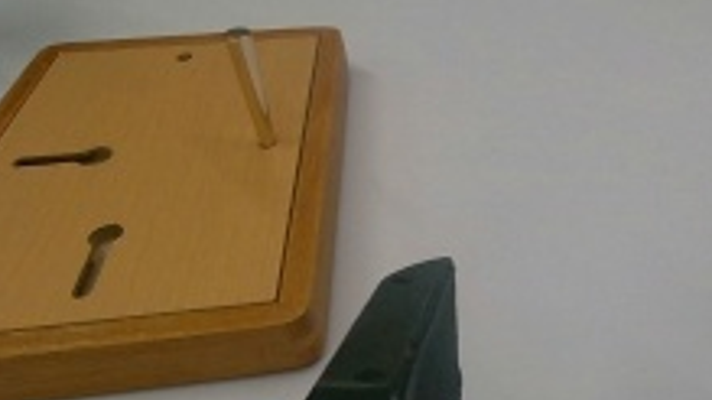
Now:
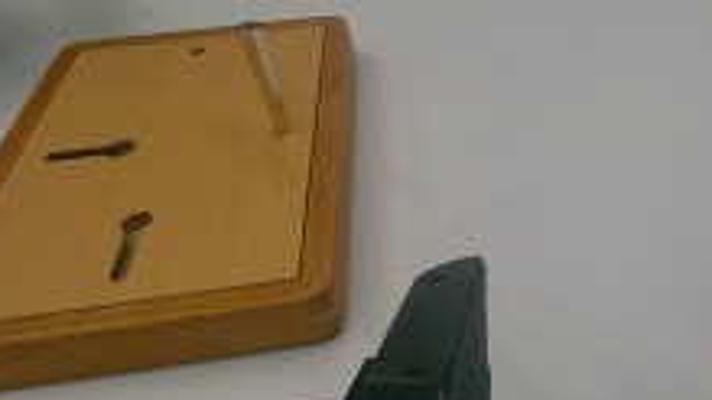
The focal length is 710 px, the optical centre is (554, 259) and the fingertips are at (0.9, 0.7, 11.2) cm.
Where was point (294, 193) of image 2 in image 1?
[276, 210]
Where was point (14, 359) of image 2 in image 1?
out of view
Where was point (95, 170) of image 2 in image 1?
[66, 178]
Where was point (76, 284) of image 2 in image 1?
[36, 300]
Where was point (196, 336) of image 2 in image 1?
[164, 360]
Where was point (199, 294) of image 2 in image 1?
[169, 315]
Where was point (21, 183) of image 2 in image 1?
out of view
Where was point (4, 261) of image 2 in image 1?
out of view
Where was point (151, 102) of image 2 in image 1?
[130, 109]
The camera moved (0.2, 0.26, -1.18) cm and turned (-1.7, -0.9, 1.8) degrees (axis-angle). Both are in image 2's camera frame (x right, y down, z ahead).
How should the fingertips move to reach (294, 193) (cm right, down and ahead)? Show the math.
In image 1: (276, 210)
Lens distortion: small
Without the rotation = (276, 210) rotated by (1.7, 0.9, -1.8) degrees = (286, 198)
Parallax in x = 286 - 294 = -8 px, too small to triangulate
Depth ~ 22.8 cm
Right of the camera = (x - centre x) * depth / focal length = (294 - 554) * 22.8 / 710 = -8.3 cm
Down from the camera = (y - centre y) * depth / focal length = (193 - 259) * 22.8 / 710 = -2.1 cm
Offset = (right, down, depth) - fingertips = (-8.3, -2.1, 22.8) - (0.9, 0.7, 11.2) = (-9.2, -2.8, 11.6) cm
Between the fingers? no
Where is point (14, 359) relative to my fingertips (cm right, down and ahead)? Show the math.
In image 1: out of view, so can't triangulate
Depth ~ 19.2 cm
Right of the camera ~ -14.8 cm
Down from the camera ~ 2.7 cm
Offset = (right, down, depth) - fingertips = (-14.8, 2.7, 19.2) - (0.9, 0.7, 11.2) = (-15.7, 2.0, 8.0) cm
Between the fingers? no
